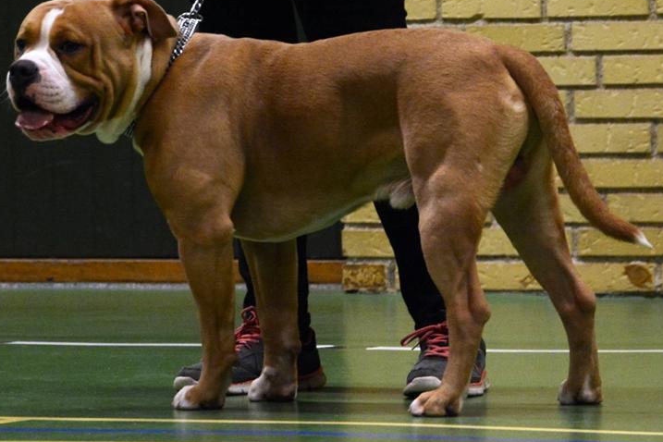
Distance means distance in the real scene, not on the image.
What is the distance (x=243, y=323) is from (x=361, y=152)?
1180 mm

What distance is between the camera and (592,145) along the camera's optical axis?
12.8 meters

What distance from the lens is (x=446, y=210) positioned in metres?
6.02

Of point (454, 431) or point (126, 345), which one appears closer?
point (454, 431)

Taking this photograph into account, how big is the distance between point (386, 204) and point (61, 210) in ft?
25.3

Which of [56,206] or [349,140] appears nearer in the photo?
[349,140]

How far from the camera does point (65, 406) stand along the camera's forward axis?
6.63 m

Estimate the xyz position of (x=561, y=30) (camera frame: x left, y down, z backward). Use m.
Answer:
(-0.89, -0.73, -12.91)

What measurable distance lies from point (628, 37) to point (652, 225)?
2.37 ft

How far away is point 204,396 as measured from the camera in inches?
252

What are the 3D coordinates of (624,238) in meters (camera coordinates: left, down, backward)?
(-0.54, 0.03, -6.20)

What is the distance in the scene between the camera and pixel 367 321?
10716 millimetres

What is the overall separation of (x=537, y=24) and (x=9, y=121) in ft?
9.71

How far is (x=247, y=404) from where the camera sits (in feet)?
21.9

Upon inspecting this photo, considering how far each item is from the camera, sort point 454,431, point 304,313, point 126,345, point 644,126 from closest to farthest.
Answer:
point 454,431
point 304,313
point 126,345
point 644,126

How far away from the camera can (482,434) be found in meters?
5.64

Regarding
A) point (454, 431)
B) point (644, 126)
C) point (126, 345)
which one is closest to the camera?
point (454, 431)

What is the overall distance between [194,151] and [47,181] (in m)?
8.63

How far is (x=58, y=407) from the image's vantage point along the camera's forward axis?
21.7ft

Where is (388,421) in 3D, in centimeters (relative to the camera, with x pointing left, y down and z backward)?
(-10, 36, -604)

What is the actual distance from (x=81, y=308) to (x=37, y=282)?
7.98 feet

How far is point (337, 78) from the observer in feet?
20.8

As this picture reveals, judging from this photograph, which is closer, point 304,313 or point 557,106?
point 557,106
